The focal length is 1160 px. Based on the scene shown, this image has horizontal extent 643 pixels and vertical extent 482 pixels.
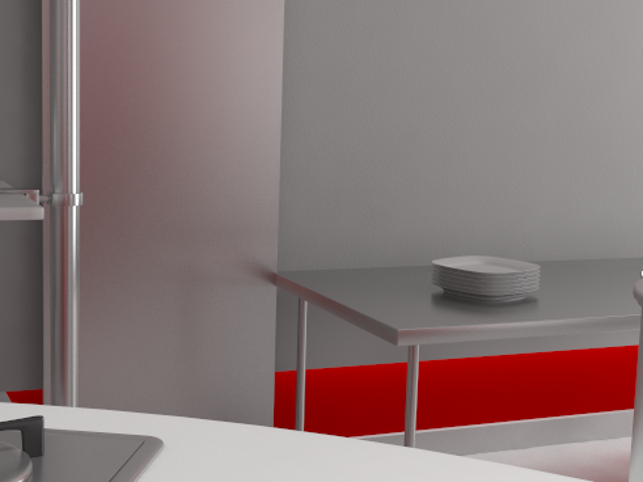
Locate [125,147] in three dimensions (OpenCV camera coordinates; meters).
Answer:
(-0.47, -0.23, 2.80)

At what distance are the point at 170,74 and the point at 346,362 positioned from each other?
937 millimetres

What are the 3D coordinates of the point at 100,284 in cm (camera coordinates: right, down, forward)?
(-54, 11, 282)

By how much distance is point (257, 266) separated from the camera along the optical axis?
9.76 feet

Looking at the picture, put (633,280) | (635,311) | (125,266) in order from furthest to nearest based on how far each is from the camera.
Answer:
(633,280) → (125,266) → (635,311)

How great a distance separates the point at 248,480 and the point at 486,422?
296 cm

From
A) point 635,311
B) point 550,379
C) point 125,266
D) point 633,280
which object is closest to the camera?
point 635,311

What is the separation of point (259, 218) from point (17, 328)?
659 millimetres

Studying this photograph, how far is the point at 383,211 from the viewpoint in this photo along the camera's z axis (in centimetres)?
317

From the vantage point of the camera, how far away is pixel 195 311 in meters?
2.93

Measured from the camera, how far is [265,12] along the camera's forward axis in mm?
2887

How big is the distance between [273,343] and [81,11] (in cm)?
97

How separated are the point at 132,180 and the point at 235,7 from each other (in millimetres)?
493

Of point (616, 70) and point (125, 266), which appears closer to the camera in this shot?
point (125, 266)

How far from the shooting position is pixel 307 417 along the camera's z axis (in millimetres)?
3508

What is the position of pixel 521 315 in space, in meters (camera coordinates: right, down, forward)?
(0.44, 0.16, 2.56)

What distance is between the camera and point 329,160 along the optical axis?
3.09 m

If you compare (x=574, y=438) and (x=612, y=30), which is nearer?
(x=612, y=30)

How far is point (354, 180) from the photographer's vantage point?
10.3 feet

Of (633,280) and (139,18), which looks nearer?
(139,18)

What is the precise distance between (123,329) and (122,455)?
1962mm

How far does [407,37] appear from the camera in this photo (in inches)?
123

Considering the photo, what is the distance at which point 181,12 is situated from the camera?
2803mm
